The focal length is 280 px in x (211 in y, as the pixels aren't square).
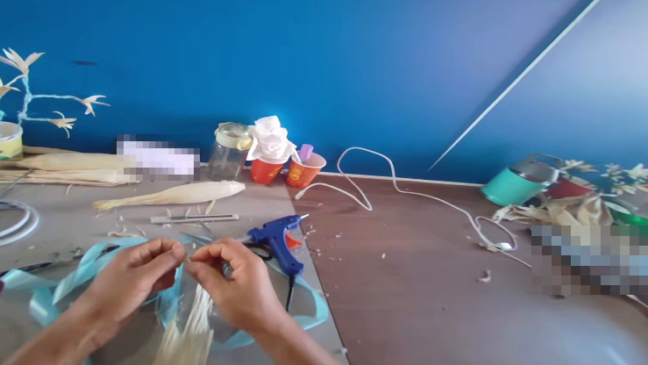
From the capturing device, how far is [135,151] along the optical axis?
0.492 metres

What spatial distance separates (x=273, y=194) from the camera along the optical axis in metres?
0.577

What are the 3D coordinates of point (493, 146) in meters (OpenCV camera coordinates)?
(0.393, -0.122, 0.760)

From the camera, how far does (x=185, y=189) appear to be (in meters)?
0.469

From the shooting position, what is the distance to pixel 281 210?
0.538 meters

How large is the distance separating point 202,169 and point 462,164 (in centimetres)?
63.0

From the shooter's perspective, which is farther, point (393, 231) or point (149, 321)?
point (393, 231)

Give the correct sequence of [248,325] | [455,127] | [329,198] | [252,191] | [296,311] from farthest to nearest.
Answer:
1. [455,127]
2. [329,198]
3. [252,191]
4. [296,311]
5. [248,325]

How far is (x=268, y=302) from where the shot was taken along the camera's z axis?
0.968 feet

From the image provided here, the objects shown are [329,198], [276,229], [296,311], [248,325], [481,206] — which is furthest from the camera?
[481,206]

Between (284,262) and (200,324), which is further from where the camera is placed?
(284,262)

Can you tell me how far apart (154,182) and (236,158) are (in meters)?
0.167

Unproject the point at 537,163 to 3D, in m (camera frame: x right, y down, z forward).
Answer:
(0.492, -0.072, 0.789)

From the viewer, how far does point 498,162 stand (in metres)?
0.816

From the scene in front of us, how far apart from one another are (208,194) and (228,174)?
0.085 m

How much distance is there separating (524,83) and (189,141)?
69.7 cm

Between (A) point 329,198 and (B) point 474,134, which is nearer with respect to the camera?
(A) point 329,198

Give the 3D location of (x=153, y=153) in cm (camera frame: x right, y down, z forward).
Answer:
(-33.6, -7.0, 49.8)

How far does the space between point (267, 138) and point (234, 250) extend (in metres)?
0.273

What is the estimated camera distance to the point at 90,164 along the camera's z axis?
1.446 ft

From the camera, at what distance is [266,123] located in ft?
1.591

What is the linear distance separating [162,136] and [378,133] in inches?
18.48

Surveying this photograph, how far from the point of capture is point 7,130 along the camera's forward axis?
1.121ft
